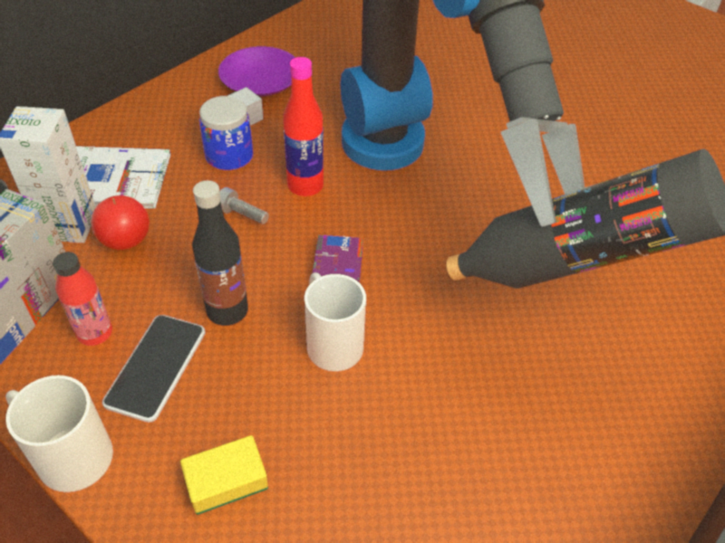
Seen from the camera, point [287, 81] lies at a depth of 1407 millimetres.
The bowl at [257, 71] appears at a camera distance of 1436 millimetres.
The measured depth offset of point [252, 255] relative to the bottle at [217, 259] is 191 millimetres.
